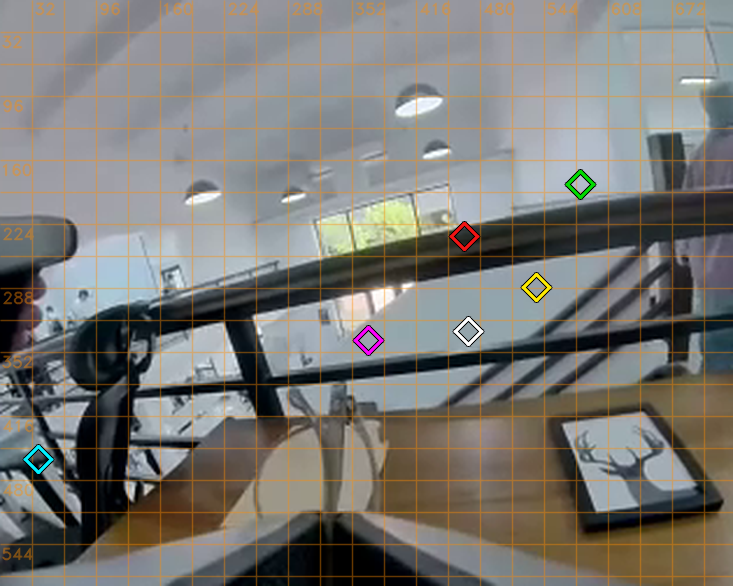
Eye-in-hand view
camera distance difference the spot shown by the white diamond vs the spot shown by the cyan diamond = 1.33 m
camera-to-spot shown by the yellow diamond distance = 1.93 m
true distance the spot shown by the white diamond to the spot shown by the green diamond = 2.29 m
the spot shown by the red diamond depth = 0.58 m
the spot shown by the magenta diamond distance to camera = 2.25 m
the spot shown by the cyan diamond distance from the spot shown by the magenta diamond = 1.83 m
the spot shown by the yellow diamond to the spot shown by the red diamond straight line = 1.58 m
